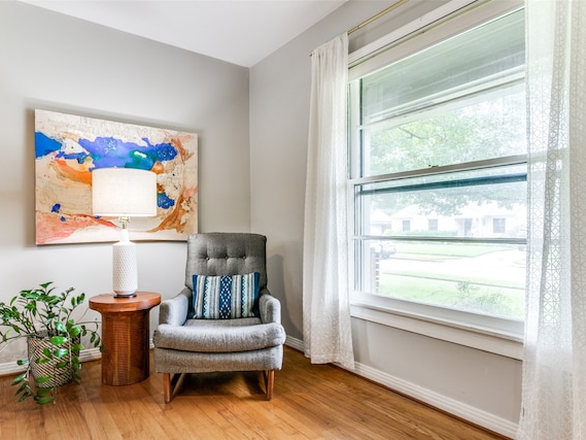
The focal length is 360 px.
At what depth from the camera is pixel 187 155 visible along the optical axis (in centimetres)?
327

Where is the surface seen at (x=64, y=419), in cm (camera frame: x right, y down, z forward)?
(-121, 106, 189)

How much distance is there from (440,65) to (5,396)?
3.27m

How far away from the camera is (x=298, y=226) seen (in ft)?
10.2

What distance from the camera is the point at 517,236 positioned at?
1.83 metres

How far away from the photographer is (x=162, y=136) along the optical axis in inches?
123

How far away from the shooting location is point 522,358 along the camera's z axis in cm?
169

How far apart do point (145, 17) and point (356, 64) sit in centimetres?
166

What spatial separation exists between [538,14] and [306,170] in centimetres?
174

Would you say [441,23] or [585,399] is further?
[441,23]

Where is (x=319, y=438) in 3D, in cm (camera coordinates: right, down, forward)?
(13, 106, 177)

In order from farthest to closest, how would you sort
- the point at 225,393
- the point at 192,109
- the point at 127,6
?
the point at 192,109
the point at 127,6
the point at 225,393

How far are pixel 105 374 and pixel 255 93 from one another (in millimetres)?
2747

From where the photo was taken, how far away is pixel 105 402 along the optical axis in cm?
209

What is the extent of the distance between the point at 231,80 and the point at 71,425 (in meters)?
3.05

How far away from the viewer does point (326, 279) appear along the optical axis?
2.58 metres

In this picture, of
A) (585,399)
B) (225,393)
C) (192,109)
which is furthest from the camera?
(192,109)

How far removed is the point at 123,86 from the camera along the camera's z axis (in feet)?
9.77

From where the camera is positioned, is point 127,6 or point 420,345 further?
point 127,6

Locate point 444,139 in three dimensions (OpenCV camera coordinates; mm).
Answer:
(881, -469, 2157)

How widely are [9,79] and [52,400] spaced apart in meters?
2.15

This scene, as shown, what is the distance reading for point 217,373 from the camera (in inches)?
99.0
